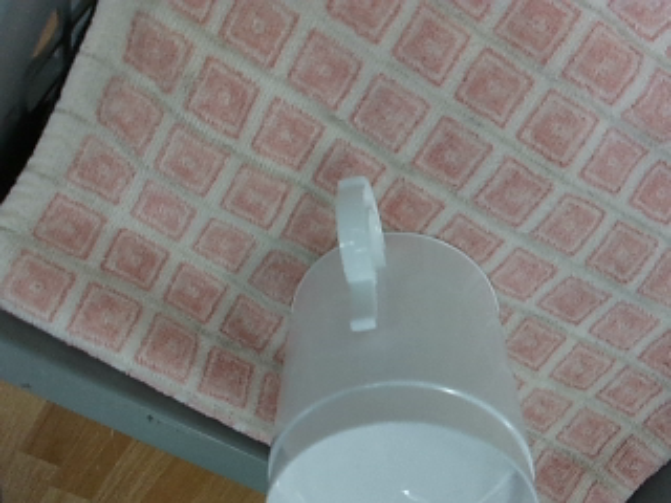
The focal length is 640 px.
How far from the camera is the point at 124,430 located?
214 millimetres

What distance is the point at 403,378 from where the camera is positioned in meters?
0.147

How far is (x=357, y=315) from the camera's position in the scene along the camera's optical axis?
15.4 cm

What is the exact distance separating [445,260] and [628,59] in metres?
0.077

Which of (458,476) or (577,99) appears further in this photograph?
(577,99)

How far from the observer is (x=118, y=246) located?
210 mm

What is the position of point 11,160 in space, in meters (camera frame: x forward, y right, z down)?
(0.205, -0.106, -0.029)

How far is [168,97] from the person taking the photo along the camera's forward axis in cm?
18.7

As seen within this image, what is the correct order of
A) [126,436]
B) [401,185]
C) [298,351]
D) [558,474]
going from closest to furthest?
1. [298,351]
2. [401,185]
3. [558,474]
4. [126,436]

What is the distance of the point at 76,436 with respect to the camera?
1.246 ft

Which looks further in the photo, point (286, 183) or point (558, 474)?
point (558, 474)

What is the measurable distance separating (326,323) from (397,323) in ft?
0.074

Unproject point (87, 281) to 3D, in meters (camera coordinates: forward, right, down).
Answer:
(0.202, -0.081, 0.010)

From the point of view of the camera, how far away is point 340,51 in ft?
0.597

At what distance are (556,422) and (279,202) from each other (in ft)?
0.443

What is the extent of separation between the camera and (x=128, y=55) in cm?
18.4

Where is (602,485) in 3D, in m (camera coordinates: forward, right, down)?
(0.247, 0.098, 0.090)

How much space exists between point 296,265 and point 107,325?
62 mm

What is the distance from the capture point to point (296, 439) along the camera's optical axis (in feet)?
0.488

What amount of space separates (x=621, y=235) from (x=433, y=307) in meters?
0.073

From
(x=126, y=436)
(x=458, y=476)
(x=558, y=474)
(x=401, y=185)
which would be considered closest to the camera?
(x=458, y=476)

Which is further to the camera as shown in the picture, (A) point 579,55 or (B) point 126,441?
(B) point 126,441

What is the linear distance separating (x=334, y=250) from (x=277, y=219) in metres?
0.021
